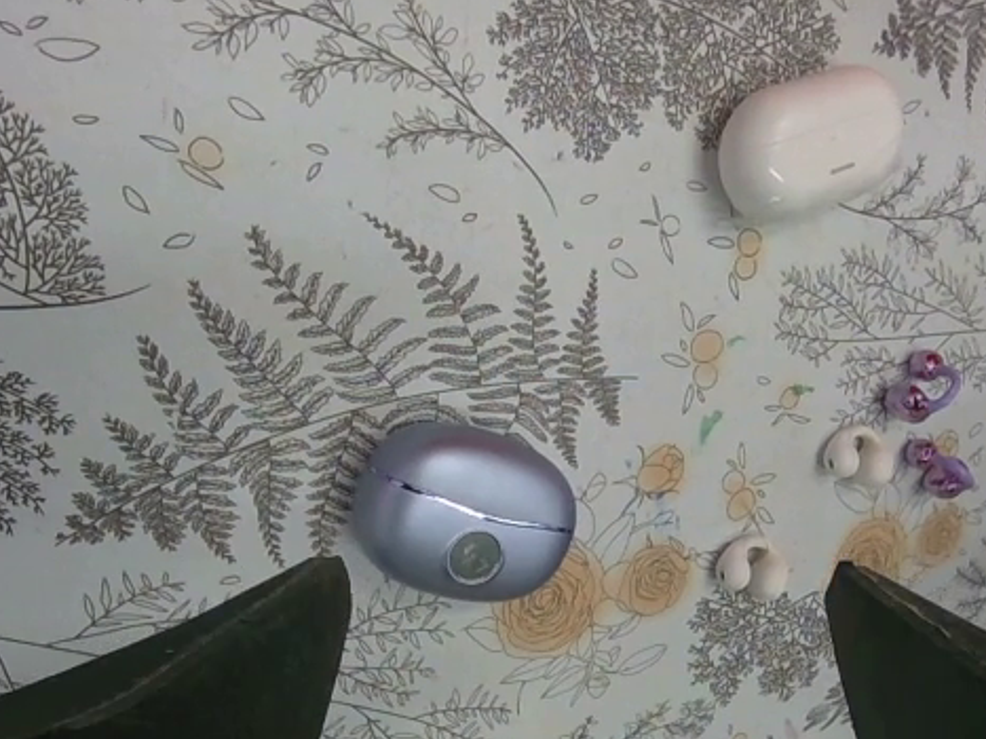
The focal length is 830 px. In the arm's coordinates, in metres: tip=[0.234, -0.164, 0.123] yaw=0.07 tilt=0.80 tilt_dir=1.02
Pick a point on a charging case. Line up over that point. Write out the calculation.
Charging case: pixel (811, 144)
Going straight down, the gripper lands at: (437, 484)
Gap right in the picture: about 0.119 m
Gap up in the picture: about 0.090 m
Picture right, in the arm's axes = (cos(yaw), sin(yaw)) = (cos(0.07), sin(0.07)) = (0.998, 0.070)
Picture up, in the arm's axes = (-sin(yaw), cos(yaw)) = (-0.070, 0.998)
Move = gap right * picture right + gap up * picture up = 0.119 * (0.998, 0.070) + 0.090 * (-0.070, 0.998) = (0.112, 0.098) m
New position = tip + move = (0.234, -0.164) + (0.112, 0.098) = (0.346, -0.066) m
Length of the move = sqrt(0.112^2 + 0.098^2) = 0.149 m
Lined up to begin with (within 0.02 m)? 0.149 >= 0.02, so no
